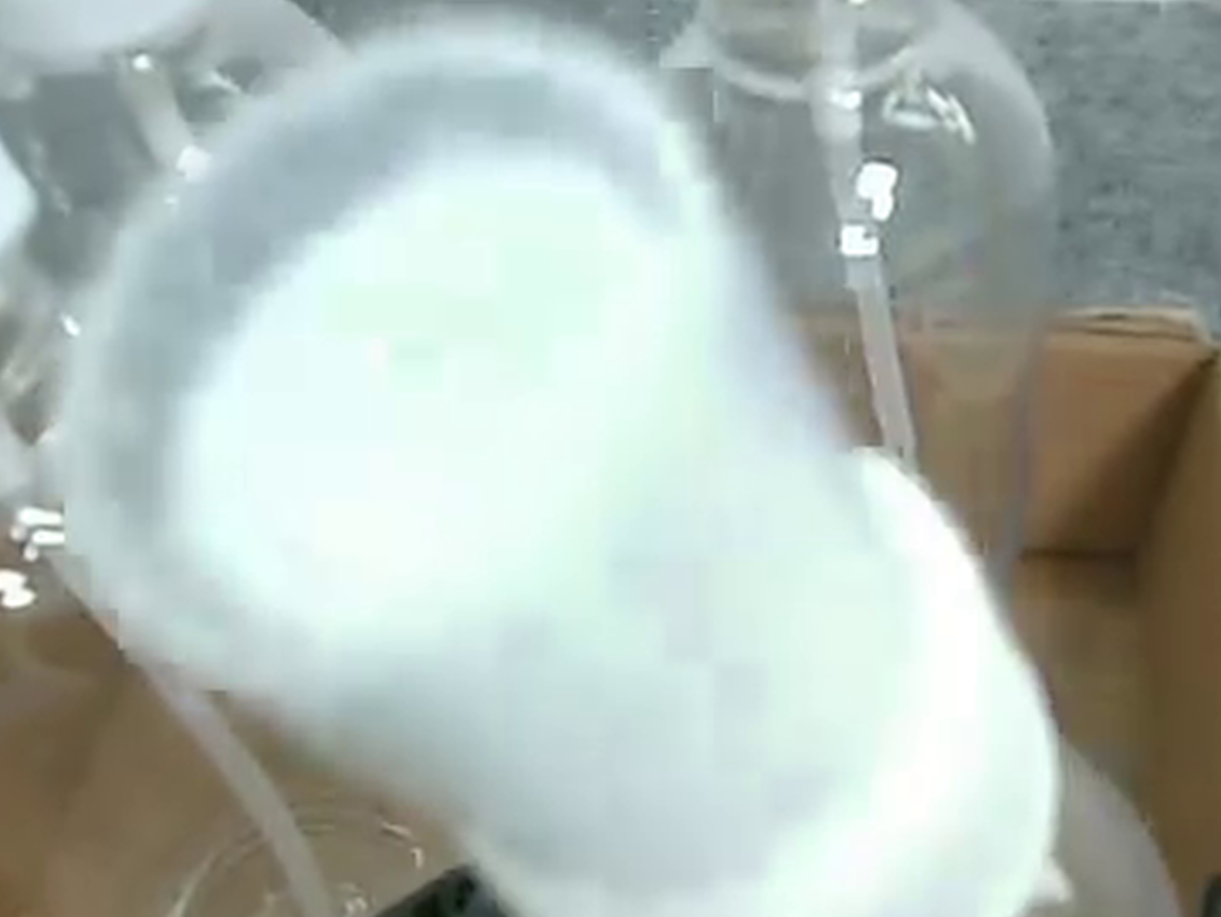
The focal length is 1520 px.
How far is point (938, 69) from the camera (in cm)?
12.5
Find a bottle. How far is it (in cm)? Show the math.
Position in the image: (881, 137)
Opposite edges: (745, 211), (1042, 115)
Size in pixels = sqrt((1042 - 745)^2 + (211 - 115)^2) = 312 px
True size ≈ 2.7 cm
Depth = focal length * true size / size in pixels = 1520 * 2.7 / 312 = 13.2 cm
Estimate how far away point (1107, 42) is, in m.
0.29
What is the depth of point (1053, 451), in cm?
19.5
